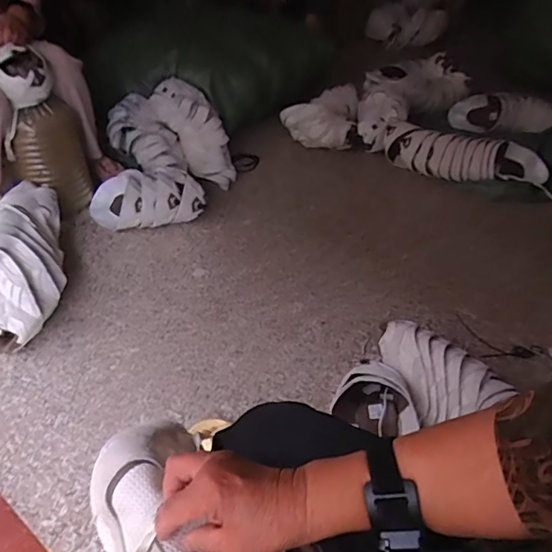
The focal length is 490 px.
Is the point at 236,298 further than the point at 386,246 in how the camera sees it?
No

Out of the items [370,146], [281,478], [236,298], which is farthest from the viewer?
[370,146]

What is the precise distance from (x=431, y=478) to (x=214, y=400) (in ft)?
2.296

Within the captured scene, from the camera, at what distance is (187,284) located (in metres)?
1.238

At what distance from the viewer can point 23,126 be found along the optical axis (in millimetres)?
1269

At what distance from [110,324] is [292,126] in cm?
99.5

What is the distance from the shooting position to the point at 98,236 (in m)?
1.373

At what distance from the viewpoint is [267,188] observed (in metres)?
1.562

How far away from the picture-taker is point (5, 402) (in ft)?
3.215

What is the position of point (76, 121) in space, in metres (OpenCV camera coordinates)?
(-0.579, -0.447, 1.411)

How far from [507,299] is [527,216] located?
280 millimetres

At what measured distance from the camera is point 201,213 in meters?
1.404

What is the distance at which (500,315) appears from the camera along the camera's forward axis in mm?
1153

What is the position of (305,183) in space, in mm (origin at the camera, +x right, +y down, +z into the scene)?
(89, -281, 1477)

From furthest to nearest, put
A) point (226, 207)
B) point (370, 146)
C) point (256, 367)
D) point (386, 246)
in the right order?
point (370, 146)
point (226, 207)
point (386, 246)
point (256, 367)

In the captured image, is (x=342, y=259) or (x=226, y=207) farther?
(x=226, y=207)

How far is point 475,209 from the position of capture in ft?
4.418

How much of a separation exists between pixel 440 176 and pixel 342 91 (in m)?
0.520

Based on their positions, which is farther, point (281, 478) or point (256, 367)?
point (256, 367)

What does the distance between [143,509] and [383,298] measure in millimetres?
881

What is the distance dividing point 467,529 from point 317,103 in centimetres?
157.3

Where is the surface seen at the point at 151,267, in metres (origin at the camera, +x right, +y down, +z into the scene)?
(-0.327, -0.022, 1.280)

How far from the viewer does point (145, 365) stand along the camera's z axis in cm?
105.1
